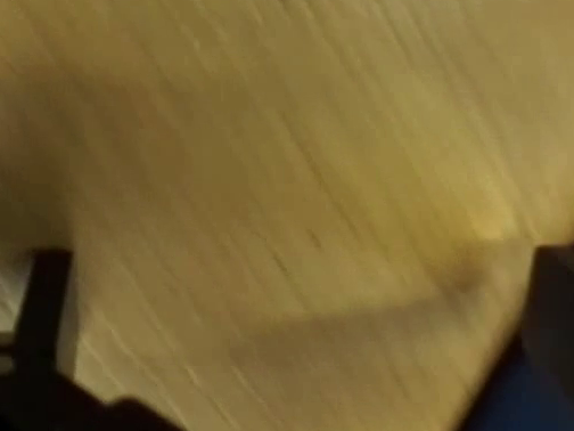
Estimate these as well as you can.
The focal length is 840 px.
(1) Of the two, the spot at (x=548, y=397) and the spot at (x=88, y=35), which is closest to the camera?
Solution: The spot at (x=88, y=35)
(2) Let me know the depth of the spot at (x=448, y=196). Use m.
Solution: About 0.178 metres
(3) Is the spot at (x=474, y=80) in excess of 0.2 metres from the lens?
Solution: No
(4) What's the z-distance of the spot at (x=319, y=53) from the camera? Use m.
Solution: About 0.160 metres
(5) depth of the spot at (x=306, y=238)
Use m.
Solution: About 0.172 metres
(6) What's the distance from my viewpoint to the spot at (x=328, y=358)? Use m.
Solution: About 0.182 metres
